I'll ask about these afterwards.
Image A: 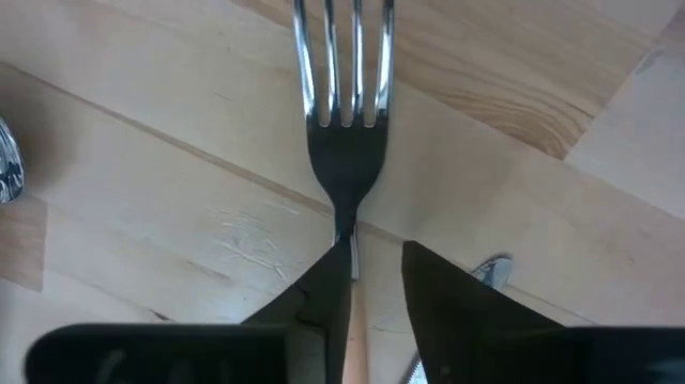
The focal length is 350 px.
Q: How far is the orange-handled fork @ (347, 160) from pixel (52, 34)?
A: 3.5 inches.
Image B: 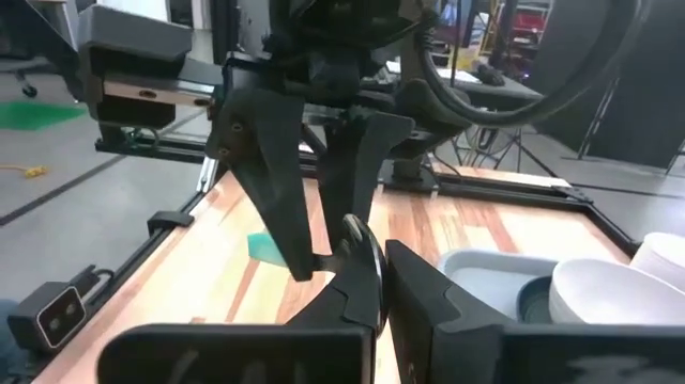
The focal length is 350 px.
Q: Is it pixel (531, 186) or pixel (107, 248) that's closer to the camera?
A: Pixel (531, 186).
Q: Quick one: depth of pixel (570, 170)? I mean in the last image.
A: 127.9 inches.
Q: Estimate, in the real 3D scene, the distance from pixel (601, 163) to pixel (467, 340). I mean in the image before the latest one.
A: 2.7 inches.
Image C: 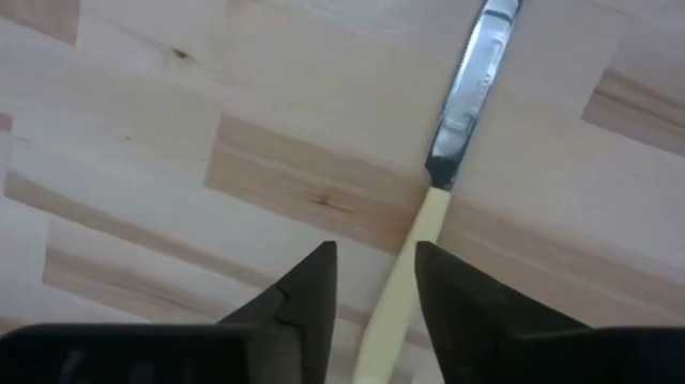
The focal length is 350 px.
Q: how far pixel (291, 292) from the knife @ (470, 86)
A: 4.6 inches.
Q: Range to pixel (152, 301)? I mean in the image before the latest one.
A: 15.0 inches.
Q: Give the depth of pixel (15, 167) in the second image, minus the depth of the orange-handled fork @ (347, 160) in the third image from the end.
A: 82.1 inches.
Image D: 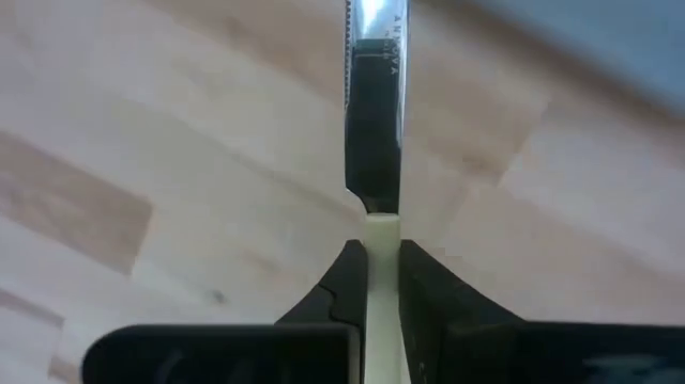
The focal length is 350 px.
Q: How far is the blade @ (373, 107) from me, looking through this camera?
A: 3.5 inches.
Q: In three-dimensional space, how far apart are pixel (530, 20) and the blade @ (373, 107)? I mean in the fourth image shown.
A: 3.9 inches.
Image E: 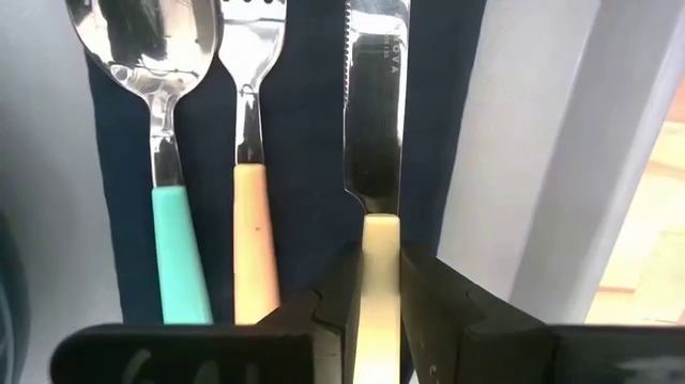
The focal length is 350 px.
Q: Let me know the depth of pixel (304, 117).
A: 4.3 inches.
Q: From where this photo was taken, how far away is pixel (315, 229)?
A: 4.7 inches.
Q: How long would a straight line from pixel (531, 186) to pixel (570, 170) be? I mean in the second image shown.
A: 120.3 inches.
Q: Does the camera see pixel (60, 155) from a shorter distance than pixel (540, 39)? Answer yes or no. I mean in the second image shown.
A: Yes.
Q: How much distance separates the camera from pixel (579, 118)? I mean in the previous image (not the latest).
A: 5.8 inches.
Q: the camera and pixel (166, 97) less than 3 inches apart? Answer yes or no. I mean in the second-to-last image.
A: No.
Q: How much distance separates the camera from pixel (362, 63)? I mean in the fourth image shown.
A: 3.4 inches.
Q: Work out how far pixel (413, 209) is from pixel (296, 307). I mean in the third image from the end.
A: 4.1 inches.
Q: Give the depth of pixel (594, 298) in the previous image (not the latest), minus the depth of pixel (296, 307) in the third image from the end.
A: 4.0 inches.
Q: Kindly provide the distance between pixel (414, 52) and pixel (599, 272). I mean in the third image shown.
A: 5.1 inches.
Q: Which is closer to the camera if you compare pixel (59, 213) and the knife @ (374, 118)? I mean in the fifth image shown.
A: The knife @ (374, 118).
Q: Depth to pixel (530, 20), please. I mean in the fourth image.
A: 5.5 inches.
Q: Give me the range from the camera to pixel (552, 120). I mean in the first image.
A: 3.6 inches.
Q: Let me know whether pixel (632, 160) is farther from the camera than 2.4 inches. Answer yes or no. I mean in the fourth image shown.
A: Yes.
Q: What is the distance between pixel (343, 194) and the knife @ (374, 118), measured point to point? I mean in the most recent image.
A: 1.1 inches.
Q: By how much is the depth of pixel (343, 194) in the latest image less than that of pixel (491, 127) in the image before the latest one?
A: 1.4 inches.
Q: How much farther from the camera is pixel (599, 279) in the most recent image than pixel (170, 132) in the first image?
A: 0.9 inches.
